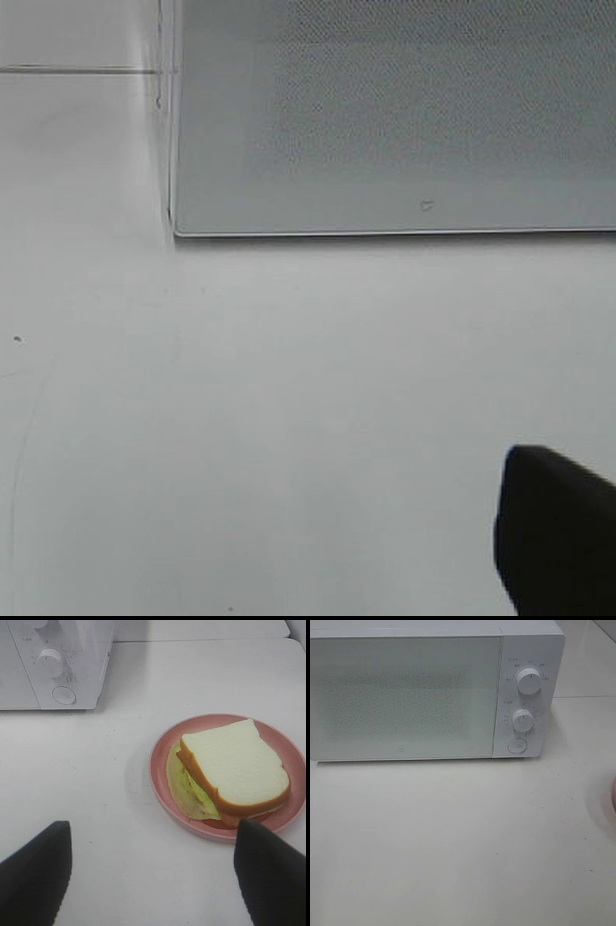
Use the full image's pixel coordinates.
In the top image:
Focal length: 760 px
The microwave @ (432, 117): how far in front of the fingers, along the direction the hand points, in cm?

approximately 39.5 cm

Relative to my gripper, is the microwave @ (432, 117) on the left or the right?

right

